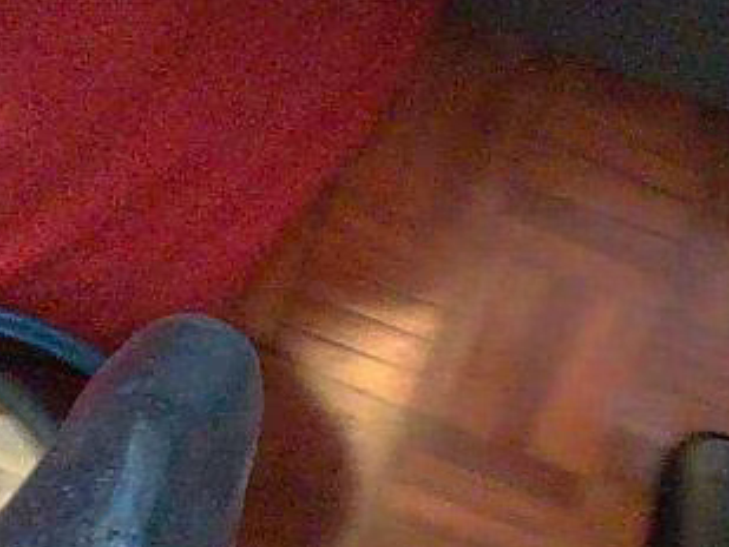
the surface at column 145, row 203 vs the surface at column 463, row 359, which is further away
surface at column 463, row 359

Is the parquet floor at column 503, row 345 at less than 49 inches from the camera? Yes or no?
yes

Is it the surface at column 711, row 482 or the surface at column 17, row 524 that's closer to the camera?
surface at column 17, row 524

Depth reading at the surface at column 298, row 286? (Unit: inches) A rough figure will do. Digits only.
26

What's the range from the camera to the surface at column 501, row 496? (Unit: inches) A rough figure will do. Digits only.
25

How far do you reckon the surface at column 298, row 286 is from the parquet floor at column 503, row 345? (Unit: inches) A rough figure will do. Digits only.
6

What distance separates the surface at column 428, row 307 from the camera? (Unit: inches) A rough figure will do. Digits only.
26

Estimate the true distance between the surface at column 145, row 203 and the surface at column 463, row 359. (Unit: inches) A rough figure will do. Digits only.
11

